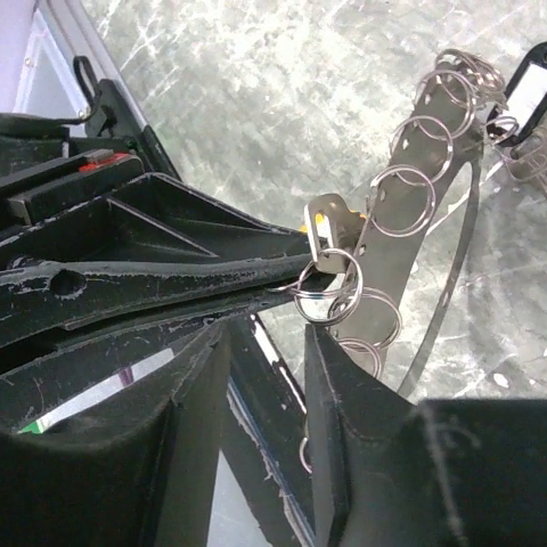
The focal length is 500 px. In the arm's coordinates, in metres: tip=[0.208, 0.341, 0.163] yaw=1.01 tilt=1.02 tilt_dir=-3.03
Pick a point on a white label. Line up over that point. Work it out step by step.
White label: at (538, 79)
Spot straight below the gripper: (485, 280)
Error right in the picture ≈ 0.021 m
Error up in the picture ≈ 0.095 m
Picture right, in the arm's axes = (cos(yaw), sin(yaw)) = (cos(1.01), sin(1.01)) = (0.532, 0.847)
Picture up, in the arm's axes = (-sin(yaw), cos(yaw)) = (-0.847, 0.532)
Move = error right × picture right + error up × picture up = 0.021 × (0.532, 0.847) + 0.095 × (-0.847, 0.532) = (-0.069, 0.068) m
Goal = tip + move = (0.208, 0.341) + (-0.069, 0.068) = (0.139, 0.409) m
Distance to move = √((-0.069)² + 0.068²) = 0.097 m
Lined up to begin with (within 0.02 m)? 0.097 ≥ 0.02, so no
